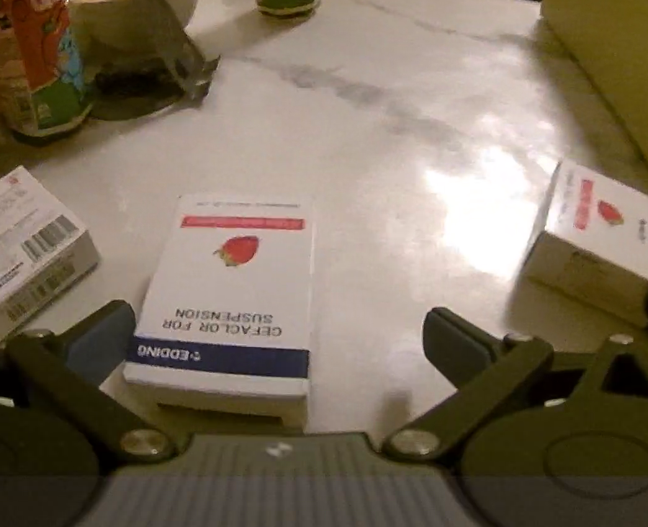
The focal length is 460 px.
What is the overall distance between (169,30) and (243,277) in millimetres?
209

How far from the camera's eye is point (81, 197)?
221 mm

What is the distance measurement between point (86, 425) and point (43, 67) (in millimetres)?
229

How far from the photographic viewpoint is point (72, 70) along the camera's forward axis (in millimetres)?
227

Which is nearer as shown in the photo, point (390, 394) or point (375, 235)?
point (390, 394)

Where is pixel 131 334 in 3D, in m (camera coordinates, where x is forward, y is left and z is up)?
(0.131, 0.058, -0.023)

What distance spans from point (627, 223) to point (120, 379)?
0.707 ft

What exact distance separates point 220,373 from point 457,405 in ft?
0.24

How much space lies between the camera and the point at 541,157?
9.86 inches

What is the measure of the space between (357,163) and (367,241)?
55 millimetres

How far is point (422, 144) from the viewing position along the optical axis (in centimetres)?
25.4

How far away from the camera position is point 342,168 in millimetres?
240

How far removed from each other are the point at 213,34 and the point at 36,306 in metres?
0.28

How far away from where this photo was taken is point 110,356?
117 millimetres

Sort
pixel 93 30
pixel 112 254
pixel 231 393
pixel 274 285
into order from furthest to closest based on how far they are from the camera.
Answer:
pixel 93 30 → pixel 112 254 → pixel 274 285 → pixel 231 393

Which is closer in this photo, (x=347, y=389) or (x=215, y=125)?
(x=347, y=389)

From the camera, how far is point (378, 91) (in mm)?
290

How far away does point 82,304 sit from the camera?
0.18m

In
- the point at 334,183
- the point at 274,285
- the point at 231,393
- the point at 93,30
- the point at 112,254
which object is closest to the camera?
the point at 231,393

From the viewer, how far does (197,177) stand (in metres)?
0.23

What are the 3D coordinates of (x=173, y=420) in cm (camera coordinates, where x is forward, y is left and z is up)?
(14.6, 4.9, -5.5)

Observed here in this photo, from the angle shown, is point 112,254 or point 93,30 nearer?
point 112,254

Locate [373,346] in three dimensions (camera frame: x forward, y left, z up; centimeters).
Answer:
(17.5, -1.9, -3.2)
